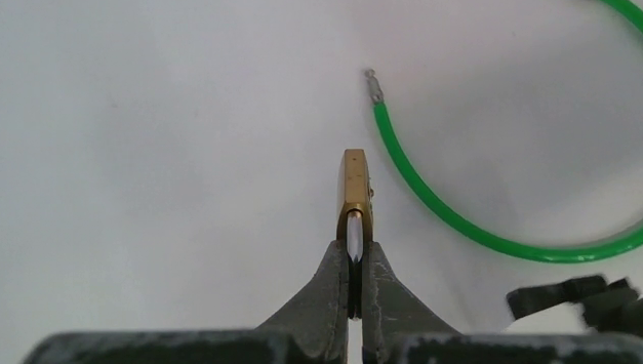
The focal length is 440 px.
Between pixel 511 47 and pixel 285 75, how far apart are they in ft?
0.690

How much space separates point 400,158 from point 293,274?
0.427ft

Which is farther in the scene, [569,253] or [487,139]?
[487,139]

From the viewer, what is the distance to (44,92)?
415 mm

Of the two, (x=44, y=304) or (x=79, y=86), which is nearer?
(x=44, y=304)

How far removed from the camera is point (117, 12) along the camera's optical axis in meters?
0.433

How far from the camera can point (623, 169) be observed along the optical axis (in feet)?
1.185

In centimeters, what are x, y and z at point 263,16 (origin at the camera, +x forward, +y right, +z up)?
(42.3, -5.3, 15.4)

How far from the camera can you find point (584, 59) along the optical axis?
0.391m

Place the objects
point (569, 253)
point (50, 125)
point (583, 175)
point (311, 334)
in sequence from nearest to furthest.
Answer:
point (311, 334) < point (569, 253) < point (583, 175) < point (50, 125)

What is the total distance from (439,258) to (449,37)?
0.206 meters

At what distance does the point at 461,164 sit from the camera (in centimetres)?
37.2

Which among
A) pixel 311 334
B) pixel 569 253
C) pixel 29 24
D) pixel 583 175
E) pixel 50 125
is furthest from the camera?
pixel 29 24

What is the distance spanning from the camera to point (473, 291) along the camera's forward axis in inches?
13.52

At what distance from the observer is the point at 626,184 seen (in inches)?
14.09

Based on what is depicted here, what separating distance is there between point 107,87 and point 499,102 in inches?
13.83

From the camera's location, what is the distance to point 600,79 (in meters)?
0.385

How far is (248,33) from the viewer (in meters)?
0.419

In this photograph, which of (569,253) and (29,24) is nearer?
(569,253)

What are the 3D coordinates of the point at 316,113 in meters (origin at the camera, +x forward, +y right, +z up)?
(0.394, -0.003, 0.060)

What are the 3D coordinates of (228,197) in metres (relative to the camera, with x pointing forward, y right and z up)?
(0.378, -0.077, -0.013)

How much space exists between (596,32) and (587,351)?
1.525 feet

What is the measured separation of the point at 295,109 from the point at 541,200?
227 millimetres
